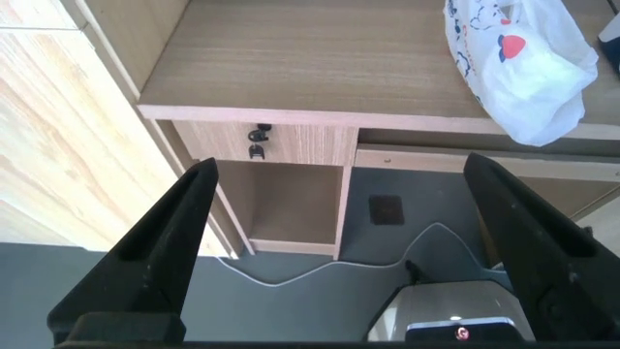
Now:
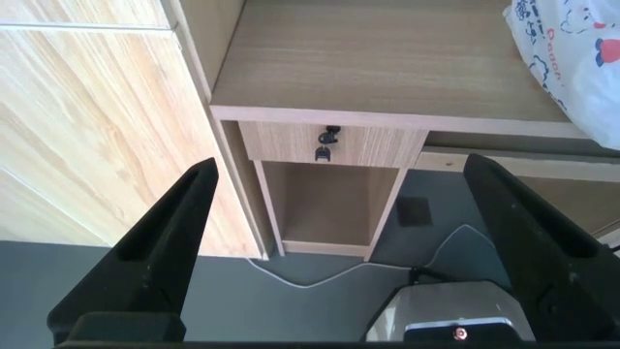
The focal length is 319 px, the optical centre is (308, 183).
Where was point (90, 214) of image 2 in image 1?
[51, 214]
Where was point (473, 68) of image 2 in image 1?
[404, 65]
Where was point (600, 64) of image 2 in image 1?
[502, 60]
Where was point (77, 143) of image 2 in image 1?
[19, 143]
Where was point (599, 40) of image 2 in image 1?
[501, 36]
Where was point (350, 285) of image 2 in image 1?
[318, 283]
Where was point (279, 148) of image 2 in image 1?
[218, 147]
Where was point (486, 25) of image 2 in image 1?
[425, 23]
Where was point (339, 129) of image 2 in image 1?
[270, 127]
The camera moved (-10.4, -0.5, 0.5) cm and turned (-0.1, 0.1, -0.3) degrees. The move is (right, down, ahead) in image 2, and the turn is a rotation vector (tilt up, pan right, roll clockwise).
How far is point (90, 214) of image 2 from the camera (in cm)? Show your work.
Same point in image 1: (51, 214)
Lens distortion: small
Corrected for the turn = (51, 214) rotated by (0.1, -0.1, 0.3) degrees = (50, 212)
Shift in x = 50 - 90 = -40 px
Pixels from centre = 50 - 308 = -258 px
Depth = (focal length * move right - pixels from centre * move ahead) / shift = (319 * (-10.4) - (-258) * 0.5) / (-40) = (-3317.6 - (-129)) / (-40) = -3188.6 / (-40) = 79.7 cm
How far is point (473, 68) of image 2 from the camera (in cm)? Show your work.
Same point in image 1: (404, 65)
Lens distortion: small
Corrected for the turn = (404, 65) rotated by (0.1, -0.1, 0.3) degrees = (404, 65)
Shift in x = 404 - 473 = -69 px
Pixels from centre = 404 - 308 = 96 px
Depth = (focal length * move right - pixels from centre * move ahead) / shift = (319 * (-10.4) - 96 * 0.5) / (-69) = (-3317.6 - 48) / (-69) = -3365.6 / (-69) = 48.8 cm
